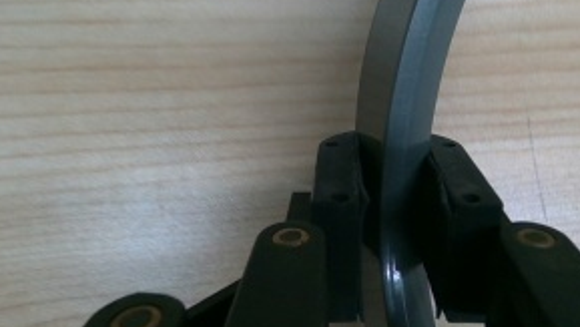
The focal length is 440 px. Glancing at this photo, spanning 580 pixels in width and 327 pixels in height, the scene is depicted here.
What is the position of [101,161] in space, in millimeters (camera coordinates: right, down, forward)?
(-48, -1, 120)

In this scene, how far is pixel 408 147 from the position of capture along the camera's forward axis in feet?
0.282

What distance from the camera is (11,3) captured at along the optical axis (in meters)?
0.111

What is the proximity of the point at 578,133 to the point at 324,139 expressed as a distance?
0.264 ft

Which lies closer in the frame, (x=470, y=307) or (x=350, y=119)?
(x=470, y=307)

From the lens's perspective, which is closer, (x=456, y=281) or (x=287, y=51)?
(x=456, y=281)

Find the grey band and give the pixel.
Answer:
(398, 207)

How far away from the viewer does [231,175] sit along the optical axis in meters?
0.122

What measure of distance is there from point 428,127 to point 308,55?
0.143 feet

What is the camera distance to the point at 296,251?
7.0cm

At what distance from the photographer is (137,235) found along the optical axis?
124 millimetres

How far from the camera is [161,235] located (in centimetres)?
12.4

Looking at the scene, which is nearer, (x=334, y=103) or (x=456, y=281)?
(x=456, y=281)

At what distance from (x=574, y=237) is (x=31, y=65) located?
0.538ft

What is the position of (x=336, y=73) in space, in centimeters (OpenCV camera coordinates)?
(1.3, -2.5, 11.8)

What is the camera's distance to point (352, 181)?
0.082 metres

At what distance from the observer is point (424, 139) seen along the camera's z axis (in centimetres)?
8.8

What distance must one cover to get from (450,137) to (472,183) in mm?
48
